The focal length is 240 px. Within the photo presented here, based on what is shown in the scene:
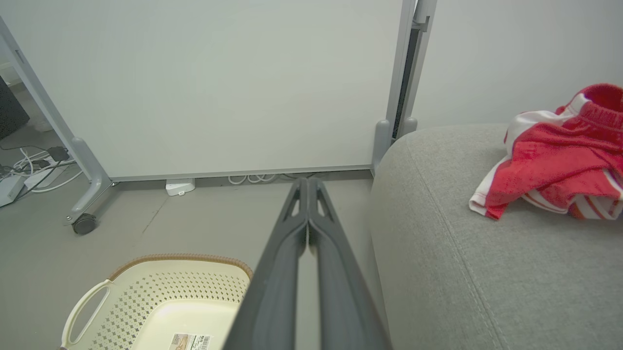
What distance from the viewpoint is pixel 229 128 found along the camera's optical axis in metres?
0.704

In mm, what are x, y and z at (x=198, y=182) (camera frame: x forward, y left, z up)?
(896, 421, -34)

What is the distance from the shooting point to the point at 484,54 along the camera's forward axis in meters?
0.584

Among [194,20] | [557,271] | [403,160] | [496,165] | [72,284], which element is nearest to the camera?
[557,271]

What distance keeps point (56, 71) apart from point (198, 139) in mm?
394

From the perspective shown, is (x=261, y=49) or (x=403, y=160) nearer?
(x=403, y=160)

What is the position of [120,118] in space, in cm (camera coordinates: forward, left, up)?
(67.8, 55.3, 15.8)

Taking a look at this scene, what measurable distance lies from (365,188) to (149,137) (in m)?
0.710

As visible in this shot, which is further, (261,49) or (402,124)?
(402,124)

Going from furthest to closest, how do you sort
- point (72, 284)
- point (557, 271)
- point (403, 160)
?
point (72, 284), point (403, 160), point (557, 271)

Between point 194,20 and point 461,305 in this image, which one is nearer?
point 461,305

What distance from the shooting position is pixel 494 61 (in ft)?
1.943

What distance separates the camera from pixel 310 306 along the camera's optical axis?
523mm

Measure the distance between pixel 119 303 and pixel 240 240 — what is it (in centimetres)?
29.6

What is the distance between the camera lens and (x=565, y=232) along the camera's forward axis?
8.59 inches

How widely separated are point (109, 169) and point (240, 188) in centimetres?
44.6

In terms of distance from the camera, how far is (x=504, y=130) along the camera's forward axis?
394 mm

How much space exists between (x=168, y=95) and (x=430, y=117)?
743 mm

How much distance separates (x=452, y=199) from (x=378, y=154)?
0.489 meters

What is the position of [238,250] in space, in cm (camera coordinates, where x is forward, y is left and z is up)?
(65.1, 19.6, -21.2)

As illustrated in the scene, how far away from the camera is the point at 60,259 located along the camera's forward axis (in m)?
0.643

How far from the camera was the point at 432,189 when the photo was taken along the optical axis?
12.46 inches

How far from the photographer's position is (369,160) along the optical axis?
2.581ft
